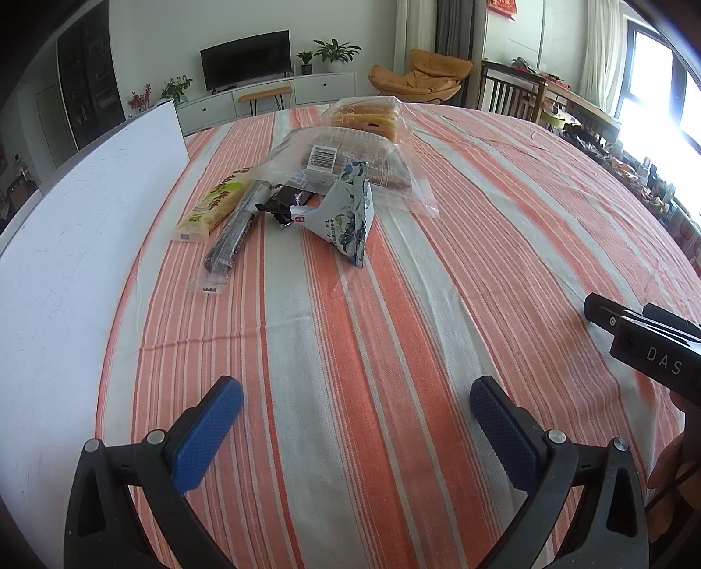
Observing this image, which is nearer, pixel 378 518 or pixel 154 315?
pixel 378 518

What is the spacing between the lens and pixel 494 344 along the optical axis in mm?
126

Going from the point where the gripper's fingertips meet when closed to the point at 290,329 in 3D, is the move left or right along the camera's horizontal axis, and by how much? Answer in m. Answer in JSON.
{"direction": "left", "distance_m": 0.032}

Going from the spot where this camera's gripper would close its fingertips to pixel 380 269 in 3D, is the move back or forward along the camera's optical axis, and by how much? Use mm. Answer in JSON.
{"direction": "forward", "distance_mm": 27}

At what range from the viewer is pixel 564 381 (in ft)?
0.36

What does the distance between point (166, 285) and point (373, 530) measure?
0.18m

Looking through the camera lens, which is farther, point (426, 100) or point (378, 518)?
point (426, 100)

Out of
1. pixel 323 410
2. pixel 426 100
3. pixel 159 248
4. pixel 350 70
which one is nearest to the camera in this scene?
pixel 323 410

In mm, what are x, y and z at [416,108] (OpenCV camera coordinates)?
(123, -383, 428)

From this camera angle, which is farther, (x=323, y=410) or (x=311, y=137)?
(x=311, y=137)

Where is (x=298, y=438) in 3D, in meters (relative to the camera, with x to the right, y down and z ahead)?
(-0.023, 0.058, 0.100)

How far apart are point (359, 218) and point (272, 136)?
0.28 metres

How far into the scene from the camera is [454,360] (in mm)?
121

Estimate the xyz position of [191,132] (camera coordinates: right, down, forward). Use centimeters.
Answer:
(-161.8, -167.0, 192.0)

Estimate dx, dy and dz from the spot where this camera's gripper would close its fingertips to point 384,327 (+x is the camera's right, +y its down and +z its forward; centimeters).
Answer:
(1.5, -2.1, 0.3)

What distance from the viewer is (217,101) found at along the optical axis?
5.875 ft

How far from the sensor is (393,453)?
3.79 inches

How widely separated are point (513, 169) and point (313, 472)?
360 mm

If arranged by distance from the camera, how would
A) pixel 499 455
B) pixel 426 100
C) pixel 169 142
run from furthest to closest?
pixel 426 100 → pixel 169 142 → pixel 499 455

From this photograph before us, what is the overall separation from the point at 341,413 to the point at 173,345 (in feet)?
0.33

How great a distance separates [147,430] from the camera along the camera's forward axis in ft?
0.31

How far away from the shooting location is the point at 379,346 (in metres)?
0.13

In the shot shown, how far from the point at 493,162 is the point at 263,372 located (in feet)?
1.10

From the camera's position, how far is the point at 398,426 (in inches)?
4.06

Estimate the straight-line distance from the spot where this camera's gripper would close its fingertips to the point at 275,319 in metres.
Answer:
0.05

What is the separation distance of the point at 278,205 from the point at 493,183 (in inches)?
8.38

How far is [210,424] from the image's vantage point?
0.257ft
